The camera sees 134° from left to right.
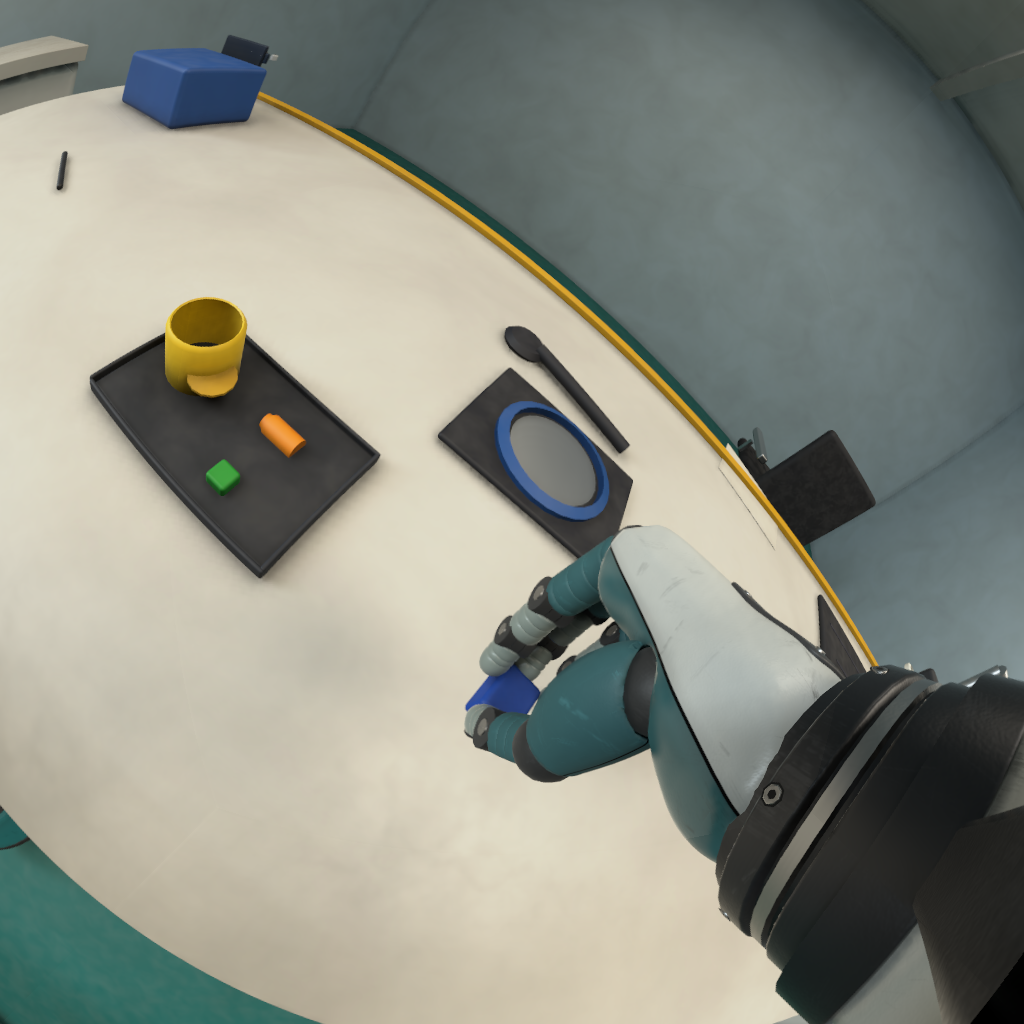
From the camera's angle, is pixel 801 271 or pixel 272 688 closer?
pixel 272 688

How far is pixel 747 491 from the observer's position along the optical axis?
0.844 metres

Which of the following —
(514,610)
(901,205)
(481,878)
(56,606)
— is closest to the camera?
(56,606)

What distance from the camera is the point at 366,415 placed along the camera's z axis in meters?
0.375

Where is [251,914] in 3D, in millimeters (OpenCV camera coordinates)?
(-152, 235, 144)

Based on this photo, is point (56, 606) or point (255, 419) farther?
point (255, 419)

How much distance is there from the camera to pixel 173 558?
225 mm

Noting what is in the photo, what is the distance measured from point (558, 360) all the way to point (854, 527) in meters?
4.189

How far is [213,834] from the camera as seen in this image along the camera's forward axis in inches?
6.32

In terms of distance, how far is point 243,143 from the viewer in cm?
48.3

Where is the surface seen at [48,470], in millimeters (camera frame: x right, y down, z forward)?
(-327, -29, 182)

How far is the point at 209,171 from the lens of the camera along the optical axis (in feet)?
1.325

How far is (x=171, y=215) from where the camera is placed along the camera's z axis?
1.094 feet

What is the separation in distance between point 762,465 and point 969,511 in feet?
7.762

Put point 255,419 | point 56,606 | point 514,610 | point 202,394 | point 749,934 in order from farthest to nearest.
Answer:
point 514,610
point 255,419
point 202,394
point 56,606
point 749,934

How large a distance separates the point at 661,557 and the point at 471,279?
0.632m

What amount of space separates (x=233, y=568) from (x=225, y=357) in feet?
0.508

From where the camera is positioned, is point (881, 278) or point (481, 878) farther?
point (881, 278)

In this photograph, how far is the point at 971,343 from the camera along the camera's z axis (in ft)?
6.260

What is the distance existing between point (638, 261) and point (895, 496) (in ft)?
10.340

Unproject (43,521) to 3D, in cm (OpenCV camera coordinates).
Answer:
(-31.2, 0.6, 17.0)

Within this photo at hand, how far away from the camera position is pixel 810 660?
0.067 m

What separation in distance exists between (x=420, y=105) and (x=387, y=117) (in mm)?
354
